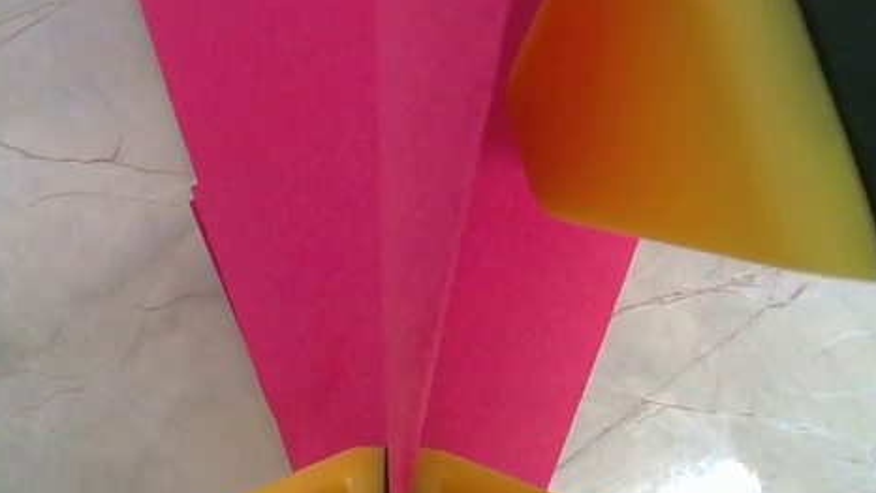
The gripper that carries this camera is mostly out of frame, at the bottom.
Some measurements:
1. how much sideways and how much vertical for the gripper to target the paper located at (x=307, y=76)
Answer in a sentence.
The gripper is lined up with the paper located at (x=307, y=76) once it moves 1.3 centimeters to the left and 4.3 centimeters up.
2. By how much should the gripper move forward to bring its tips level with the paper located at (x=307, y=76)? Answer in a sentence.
The remaining forward travel before the fingers are even with the paper located at (x=307, y=76) is 3.7 centimeters.
